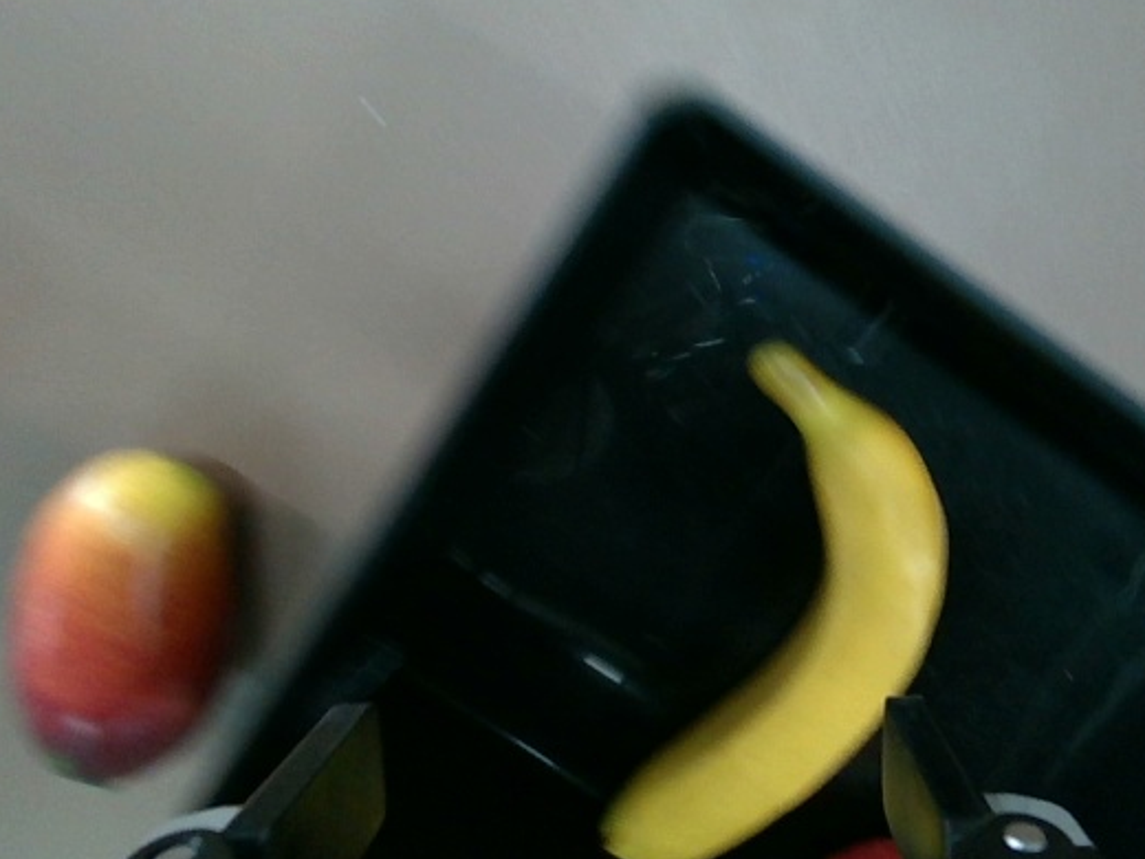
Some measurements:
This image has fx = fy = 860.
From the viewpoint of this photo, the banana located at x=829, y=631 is 27.5 centimeters away.
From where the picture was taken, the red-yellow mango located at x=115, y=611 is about 28.1 centimeters away.
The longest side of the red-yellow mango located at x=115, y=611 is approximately 11.5 centimeters.
